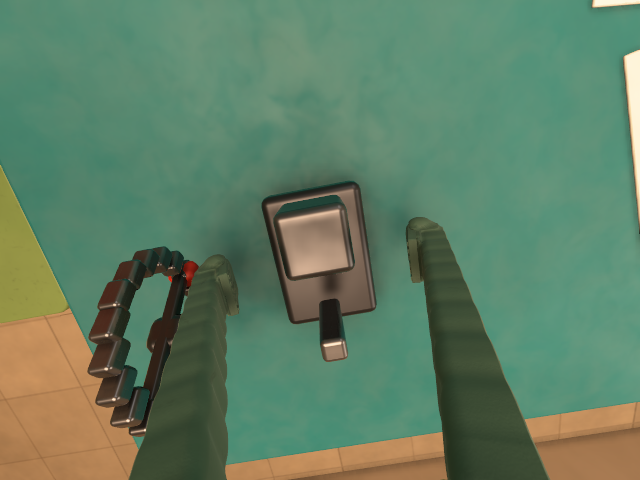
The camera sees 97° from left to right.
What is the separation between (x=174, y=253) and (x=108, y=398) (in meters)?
0.10

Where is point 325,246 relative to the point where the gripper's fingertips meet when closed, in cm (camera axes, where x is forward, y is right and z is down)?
(-4.5, 0.4, -1.1)

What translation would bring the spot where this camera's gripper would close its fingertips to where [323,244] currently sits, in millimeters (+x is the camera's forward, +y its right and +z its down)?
(-46, 3, -13)

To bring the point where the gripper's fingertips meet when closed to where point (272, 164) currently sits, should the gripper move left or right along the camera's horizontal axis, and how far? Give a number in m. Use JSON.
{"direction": "left", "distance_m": 0.044}

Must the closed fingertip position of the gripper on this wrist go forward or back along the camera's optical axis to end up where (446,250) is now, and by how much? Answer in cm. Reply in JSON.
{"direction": "back", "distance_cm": 6.8}

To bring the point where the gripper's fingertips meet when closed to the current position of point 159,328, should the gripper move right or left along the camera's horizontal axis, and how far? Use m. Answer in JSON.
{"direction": "left", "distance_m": 0.108}

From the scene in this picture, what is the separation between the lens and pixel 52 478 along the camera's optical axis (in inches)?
54.42

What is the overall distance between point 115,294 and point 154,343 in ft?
0.17

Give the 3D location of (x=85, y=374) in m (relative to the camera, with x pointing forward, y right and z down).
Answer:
(1.216, -1.014, 0.581)

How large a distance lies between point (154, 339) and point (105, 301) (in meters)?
0.05

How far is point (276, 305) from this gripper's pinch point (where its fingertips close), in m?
0.10

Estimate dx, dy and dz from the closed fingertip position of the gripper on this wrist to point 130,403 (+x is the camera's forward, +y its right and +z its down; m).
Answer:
(-0.087, -0.098, 0.069)

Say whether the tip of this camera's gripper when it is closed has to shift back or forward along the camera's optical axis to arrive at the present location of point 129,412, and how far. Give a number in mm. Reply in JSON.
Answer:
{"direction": "back", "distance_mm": 90}

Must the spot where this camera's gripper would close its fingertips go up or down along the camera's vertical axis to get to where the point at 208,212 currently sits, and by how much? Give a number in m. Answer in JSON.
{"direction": "up", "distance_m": 0.042}

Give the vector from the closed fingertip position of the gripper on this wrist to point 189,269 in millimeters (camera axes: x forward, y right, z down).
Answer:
(-13, -102, 7)

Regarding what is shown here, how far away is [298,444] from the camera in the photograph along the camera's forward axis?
1.171ft

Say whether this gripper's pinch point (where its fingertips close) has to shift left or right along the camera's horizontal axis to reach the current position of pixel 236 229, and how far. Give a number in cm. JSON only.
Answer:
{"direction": "left", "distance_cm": 8.2}

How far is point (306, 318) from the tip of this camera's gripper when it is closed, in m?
0.07

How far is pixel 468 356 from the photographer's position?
0.08 m

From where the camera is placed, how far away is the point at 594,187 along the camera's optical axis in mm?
272
